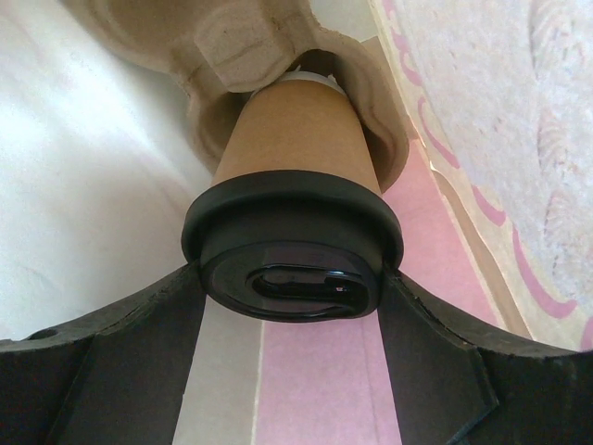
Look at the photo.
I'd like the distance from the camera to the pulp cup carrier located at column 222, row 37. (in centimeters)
approximately 18.2 centimeters
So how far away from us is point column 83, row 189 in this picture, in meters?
approximately 0.194 meters
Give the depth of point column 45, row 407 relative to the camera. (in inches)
approximately 2.3 inches
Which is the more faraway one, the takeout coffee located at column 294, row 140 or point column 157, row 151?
point column 157, row 151
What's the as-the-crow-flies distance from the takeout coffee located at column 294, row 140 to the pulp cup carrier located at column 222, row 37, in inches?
approximately 3.2 inches
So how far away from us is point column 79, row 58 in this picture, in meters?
approximately 0.174 meters
